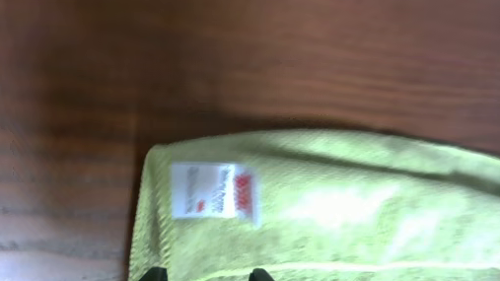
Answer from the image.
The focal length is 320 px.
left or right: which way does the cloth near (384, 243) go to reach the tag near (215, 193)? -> left
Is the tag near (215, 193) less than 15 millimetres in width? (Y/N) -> N
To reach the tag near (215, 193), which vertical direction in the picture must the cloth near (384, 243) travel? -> up
